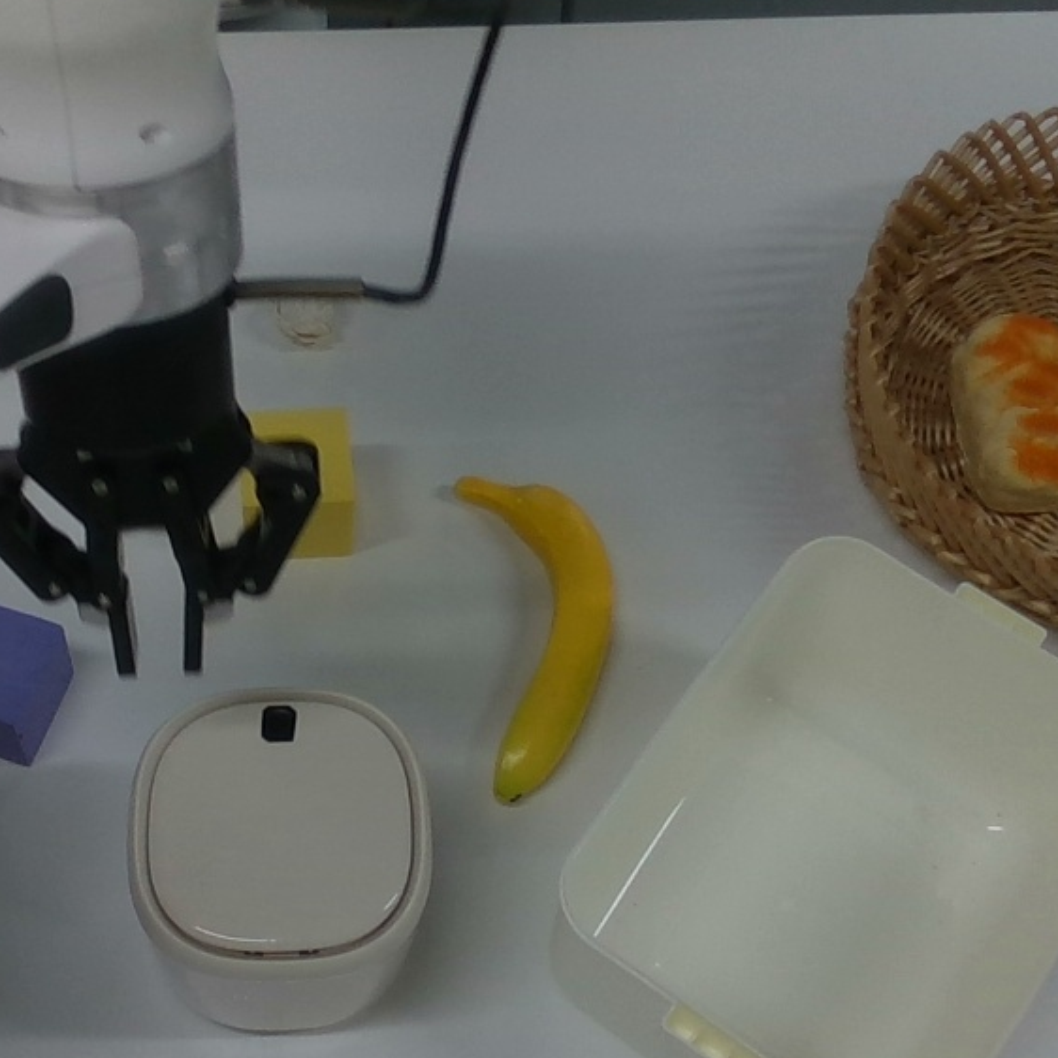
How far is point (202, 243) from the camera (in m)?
0.517
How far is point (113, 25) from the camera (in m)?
0.456
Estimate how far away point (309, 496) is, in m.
0.608
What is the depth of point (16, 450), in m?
0.607
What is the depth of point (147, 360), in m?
0.538
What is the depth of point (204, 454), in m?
0.596
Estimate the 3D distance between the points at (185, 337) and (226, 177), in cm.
5.4
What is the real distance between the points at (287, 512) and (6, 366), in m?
0.144
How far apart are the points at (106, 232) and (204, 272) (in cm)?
4.0
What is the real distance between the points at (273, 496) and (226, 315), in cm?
7.5
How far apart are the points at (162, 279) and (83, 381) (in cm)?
4.9
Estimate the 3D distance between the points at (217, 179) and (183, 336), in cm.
5.4
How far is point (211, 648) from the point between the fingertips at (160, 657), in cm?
2.5
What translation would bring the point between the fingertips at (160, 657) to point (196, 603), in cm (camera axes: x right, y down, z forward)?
1.8, -2.1, -3.7
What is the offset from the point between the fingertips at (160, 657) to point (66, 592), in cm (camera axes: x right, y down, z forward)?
-3.2, -2.5, -3.5
